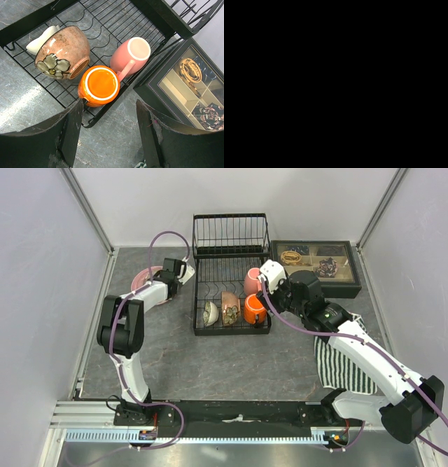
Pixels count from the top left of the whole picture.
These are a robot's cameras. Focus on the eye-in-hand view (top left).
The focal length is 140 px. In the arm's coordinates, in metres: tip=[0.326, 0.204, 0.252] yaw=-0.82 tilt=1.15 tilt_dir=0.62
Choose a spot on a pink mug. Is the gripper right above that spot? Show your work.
Pink mug: pixel (131, 52)
Spot straight below the gripper: (85, 115)
Error right in the image ≈ 0.079 m
Error up in the image ≈ 0.126 m
Image right, in the arm's axes = (cos(yaw), sin(yaw)) = (cos(-0.82), sin(-0.82)) = (0.682, -0.731)
Image up, in the arm's axes = (-sin(yaw), cos(yaw)) = (0.731, 0.682)
Move = error right × image right + error up × image up = 0.079 × (0.682, -0.731) + 0.126 × (0.731, 0.682) = (0.146, 0.028) m
Target = tip + move = (0.326, 0.204) + (0.146, 0.028) = (0.472, 0.232) m
Distance to move = √(0.146² + 0.028²) = 0.149 m
Lined up (within 0.02 m)? 0.149 ≥ 0.02, so no
